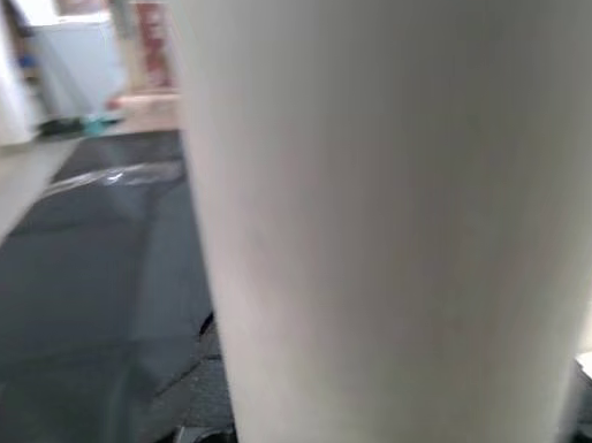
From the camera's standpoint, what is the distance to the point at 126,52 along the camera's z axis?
1.11m

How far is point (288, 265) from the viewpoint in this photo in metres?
0.05

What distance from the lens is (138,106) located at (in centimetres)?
109.6

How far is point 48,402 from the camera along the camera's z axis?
0.909 ft

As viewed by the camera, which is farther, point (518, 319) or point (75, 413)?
point (75, 413)

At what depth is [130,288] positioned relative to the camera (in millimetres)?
379

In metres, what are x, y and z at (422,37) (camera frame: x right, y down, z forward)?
(0.012, -0.017, 0.043)

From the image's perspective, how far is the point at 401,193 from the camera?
1.85 inches

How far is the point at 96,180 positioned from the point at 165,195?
115 millimetres

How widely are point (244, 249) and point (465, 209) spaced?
0.03 m

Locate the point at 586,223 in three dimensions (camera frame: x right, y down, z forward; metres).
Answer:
(0.032, 0.000, 0.049)

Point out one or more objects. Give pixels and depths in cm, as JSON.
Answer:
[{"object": "white leg", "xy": [399, 196], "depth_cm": 4.7}]

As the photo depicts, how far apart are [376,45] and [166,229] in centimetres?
44.4

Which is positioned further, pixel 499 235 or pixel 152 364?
pixel 152 364

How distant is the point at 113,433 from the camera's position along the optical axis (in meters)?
0.25

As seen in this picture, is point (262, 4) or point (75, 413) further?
point (75, 413)

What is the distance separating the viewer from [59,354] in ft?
1.03
